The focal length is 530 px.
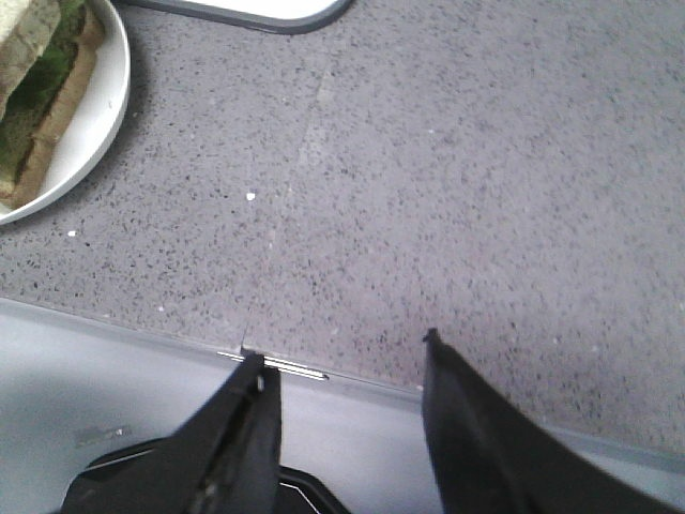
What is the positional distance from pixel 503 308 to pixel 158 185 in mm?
206

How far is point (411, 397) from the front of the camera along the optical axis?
270mm

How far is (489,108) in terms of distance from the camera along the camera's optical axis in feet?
1.033

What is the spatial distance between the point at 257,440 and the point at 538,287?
224mm

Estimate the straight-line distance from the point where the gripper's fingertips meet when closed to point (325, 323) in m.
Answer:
0.165

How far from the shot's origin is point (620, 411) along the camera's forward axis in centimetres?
26.2

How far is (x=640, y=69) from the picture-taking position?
319 millimetres

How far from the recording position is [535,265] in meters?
0.285

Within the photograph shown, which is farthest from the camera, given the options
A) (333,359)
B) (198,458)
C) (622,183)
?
(622,183)

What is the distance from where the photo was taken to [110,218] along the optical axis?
0.995 ft

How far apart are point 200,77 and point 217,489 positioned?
301 mm

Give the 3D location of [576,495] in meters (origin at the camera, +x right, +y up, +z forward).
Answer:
(0.028, -0.029, 0.062)

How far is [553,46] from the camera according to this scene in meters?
0.326

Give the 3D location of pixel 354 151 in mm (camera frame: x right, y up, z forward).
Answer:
(9, 55, 310)

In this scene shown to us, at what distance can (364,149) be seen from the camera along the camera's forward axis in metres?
0.310

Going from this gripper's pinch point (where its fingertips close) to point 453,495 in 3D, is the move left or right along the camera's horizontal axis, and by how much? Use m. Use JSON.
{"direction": "right", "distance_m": 0.017}

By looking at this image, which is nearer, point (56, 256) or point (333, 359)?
point (333, 359)

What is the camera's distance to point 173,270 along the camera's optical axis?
293 mm

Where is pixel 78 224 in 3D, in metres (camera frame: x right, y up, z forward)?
(-0.149, 0.012, 0.303)

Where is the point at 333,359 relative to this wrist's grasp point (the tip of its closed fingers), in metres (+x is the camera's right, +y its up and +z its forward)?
(-0.006, -0.028, 0.159)

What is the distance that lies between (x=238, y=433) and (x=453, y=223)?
0.230 m

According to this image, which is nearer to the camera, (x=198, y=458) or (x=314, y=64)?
(x=198, y=458)

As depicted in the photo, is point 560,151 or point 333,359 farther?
point 560,151

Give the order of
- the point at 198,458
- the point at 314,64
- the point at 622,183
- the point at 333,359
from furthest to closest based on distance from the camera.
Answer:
the point at 314,64
the point at 622,183
the point at 333,359
the point at 198,458

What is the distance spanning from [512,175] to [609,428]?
14.0cm

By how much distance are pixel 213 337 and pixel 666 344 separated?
234 millimetres

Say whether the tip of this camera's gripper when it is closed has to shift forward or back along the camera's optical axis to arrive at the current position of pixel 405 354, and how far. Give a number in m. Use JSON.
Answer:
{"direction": "forward", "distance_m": 0.158}
